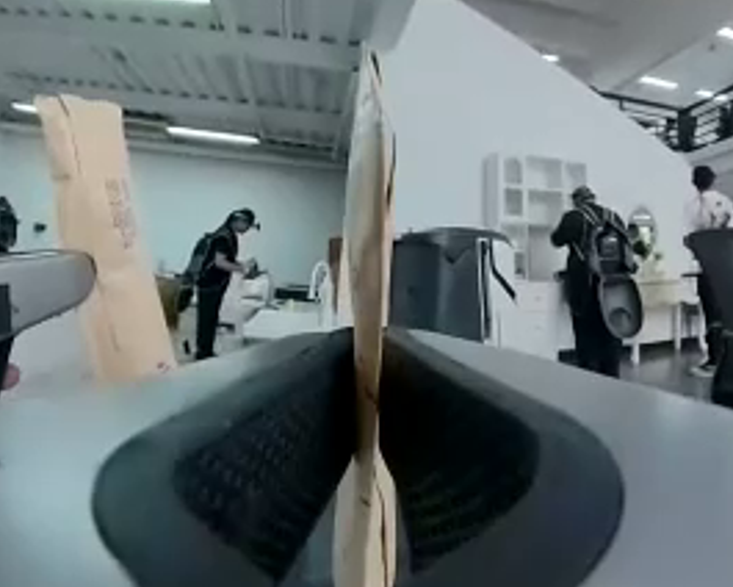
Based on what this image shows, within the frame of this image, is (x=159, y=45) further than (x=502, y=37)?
No

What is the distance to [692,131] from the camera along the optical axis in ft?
19.67

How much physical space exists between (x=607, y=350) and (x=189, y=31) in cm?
409.2

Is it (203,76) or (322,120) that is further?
(322,120)

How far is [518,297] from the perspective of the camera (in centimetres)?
317.9

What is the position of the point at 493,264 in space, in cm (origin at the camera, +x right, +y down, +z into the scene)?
(71.2, -14.0, 234.9)

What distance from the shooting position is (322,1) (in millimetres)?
2368

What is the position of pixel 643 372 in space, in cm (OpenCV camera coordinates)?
(221.1, 77.6, 323.7)

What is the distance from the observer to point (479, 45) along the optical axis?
3504 mm

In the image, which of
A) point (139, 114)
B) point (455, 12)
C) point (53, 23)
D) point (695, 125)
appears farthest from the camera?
point (695, 125)

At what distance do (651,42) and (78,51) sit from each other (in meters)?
8.73

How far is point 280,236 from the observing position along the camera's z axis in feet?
16.16

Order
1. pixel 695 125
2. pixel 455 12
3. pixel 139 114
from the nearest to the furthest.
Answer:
pixel 455 12
pixel 139 114
pixel 695 125

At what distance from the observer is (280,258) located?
194.72 inches

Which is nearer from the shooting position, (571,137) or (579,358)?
(579,358)

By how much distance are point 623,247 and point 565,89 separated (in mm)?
1923

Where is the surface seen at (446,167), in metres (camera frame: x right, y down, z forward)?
(0.692, -1.043, 3.438)

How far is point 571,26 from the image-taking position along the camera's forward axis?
255.22 inches

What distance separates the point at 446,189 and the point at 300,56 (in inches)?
65.80

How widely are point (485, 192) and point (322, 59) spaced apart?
1.82 m

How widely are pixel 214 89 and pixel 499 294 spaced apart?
3.60 m

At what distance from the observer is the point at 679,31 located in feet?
16.75

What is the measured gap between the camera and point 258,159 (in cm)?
478.0
